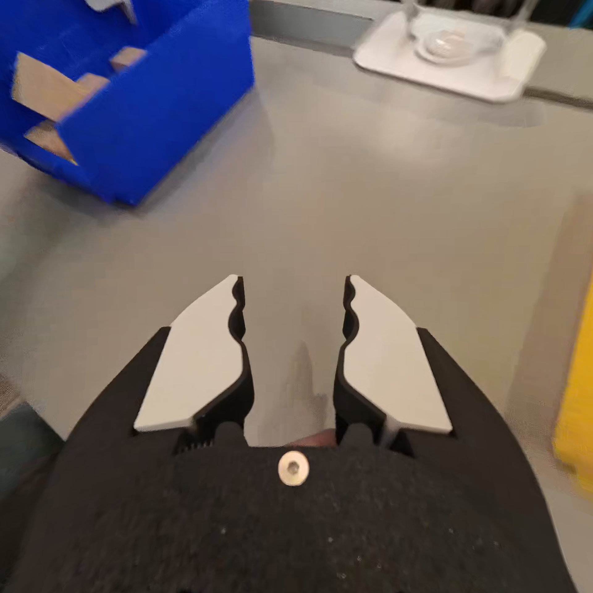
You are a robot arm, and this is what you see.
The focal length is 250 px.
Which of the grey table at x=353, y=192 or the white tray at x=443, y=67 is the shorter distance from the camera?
grey table
